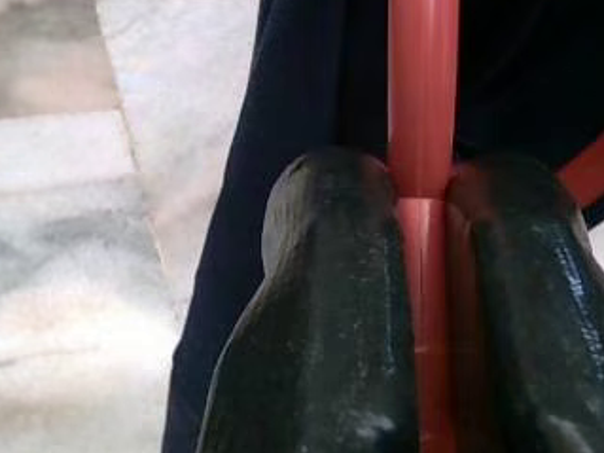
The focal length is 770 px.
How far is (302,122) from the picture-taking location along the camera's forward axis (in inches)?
5.43

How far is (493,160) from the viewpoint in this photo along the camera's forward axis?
0.279 feet

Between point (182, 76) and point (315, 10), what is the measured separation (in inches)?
37.53

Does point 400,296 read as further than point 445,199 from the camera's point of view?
No

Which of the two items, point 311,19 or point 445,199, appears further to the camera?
point 311,19

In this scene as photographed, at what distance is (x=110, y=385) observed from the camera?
2.741 feet

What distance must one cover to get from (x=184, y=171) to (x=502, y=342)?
0.927 meters

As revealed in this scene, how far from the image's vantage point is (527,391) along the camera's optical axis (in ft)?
0.193

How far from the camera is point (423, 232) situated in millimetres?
87

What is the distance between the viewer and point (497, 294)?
65mm

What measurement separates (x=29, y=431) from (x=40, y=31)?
0.564 metres

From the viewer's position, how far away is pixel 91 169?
967 millimetres

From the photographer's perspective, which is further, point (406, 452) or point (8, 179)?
point (8, 179)

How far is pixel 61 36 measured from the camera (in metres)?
1.081

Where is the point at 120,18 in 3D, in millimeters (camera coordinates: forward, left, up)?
(1103, 264, 305)

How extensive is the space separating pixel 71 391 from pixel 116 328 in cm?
7.8

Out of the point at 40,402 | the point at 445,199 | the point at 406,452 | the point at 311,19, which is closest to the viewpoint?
the point at 406,452

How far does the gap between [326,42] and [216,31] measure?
1.007 metres

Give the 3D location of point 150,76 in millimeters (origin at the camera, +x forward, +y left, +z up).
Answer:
(1046, 207, 207)

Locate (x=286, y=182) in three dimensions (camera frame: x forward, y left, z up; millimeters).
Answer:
(83, 2, 5)

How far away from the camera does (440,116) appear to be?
3.59 inches

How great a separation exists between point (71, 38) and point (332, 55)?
103.5 centimetres

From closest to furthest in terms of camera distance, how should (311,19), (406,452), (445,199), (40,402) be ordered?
(406,452) → (445,199) → (311,19) → (40,402)
